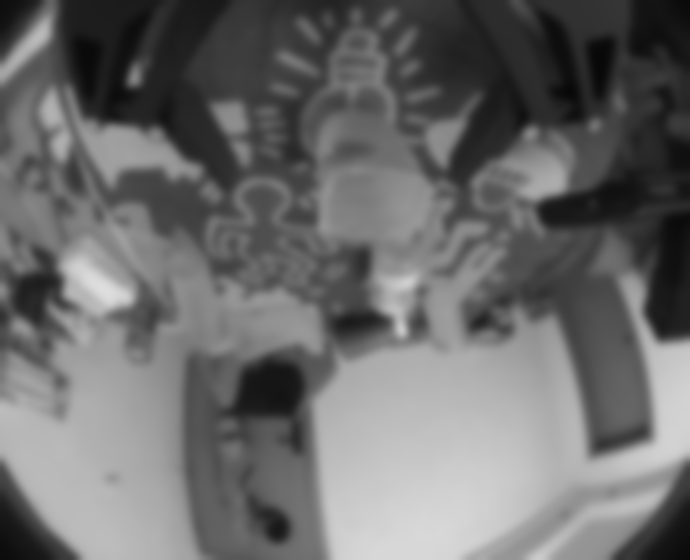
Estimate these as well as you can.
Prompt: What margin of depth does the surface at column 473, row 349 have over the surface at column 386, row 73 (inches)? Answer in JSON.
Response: {"result_in": 70.1}

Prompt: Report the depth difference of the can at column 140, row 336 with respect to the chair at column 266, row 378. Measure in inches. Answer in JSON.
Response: {"result_in": -20.7}

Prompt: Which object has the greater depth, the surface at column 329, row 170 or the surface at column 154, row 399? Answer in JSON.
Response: {"result": "surface at column 154, row 399"}

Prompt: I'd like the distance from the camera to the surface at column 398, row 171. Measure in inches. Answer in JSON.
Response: {"result_in": 5.1}

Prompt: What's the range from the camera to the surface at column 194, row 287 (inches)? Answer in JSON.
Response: {"result_in": 11.7}

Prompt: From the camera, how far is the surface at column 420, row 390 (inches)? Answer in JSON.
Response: {"result_in": 67.8}

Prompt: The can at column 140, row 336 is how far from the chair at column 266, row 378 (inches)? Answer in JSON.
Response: {"result_in": 24.1}

